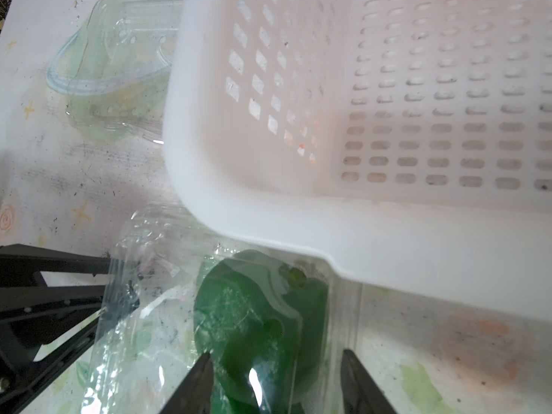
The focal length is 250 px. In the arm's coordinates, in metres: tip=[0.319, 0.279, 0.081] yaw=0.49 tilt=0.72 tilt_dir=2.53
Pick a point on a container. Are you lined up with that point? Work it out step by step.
Container: at (405, 130)
Going straight down, the gripper lands at: (284, 354)
Gap right in the image ≈ 0.057 m
Gap up in the image ≈ 0.109 m
Image right, in the arm's axes = (cos(yaw), sin(yaw)) = (cos(0.49), sin(0.49)) = (0.882, 0.471)
Image up, in the arm's axes = (-sin(yaw), cos(yaw)) = (-0.471, 0.882)
Move = gap right × image right + gap up × image up = 0.057 × (0.882, 0.471) + 0.109 × (-0.471, 0.882) = (-0.001, 0.123) m
Target = tip + move = (0.319, 0.279) + (-0.001, 0.123) = (0.318, 0.402) m
Length of the move = √((-0.001)² + 0.123²) = 0.123 m
Lined up (within 0.02 m)? 0.123 ≥ 0.02, so no
